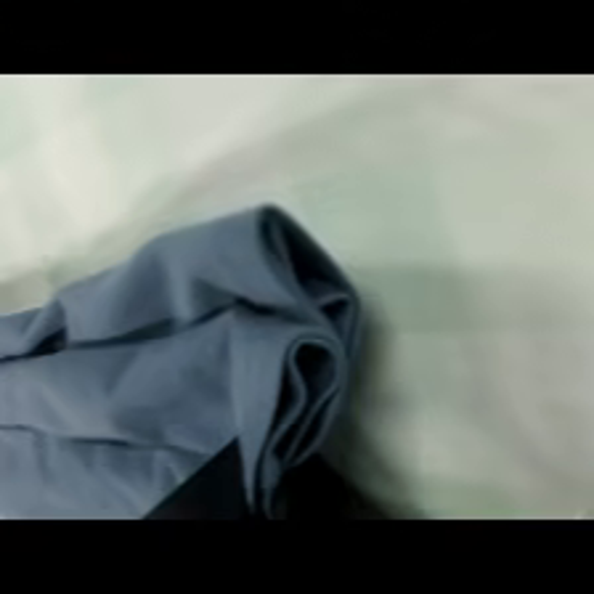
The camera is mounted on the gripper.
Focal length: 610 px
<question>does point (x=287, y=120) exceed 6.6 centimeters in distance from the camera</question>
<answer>Yes.</answer>
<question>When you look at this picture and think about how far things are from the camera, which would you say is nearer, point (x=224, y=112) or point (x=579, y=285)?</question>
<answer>point (x=579, y=285)</answer>
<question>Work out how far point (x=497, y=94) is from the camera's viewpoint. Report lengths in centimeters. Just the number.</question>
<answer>11.5</answer>
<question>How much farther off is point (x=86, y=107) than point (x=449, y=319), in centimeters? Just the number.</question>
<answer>6.5</answer>
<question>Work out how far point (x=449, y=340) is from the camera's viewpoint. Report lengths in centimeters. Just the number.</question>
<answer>14.1</answer>
